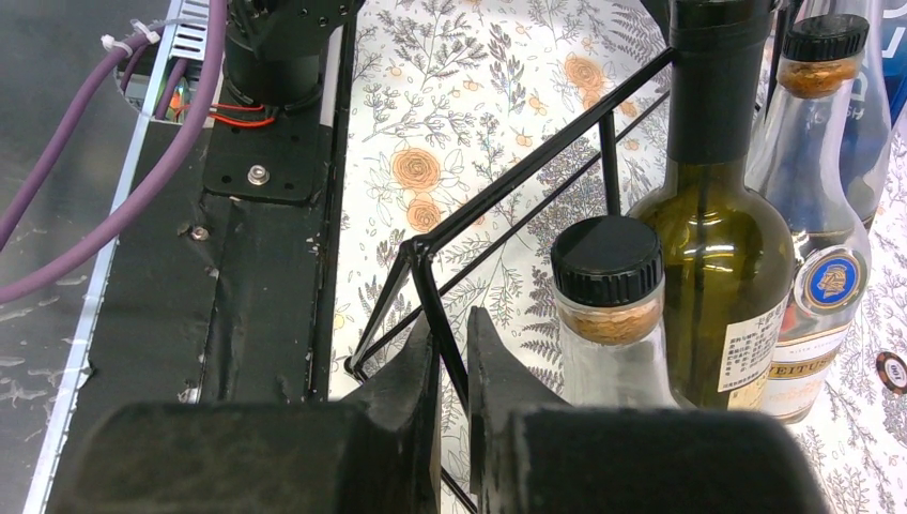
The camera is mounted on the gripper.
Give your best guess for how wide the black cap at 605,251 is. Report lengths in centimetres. about 2.7 cm
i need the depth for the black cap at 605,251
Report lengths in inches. about 4.7 in
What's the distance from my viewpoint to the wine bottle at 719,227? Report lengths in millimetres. about 173 mm
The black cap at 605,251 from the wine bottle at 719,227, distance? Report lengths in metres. about 0.082 m
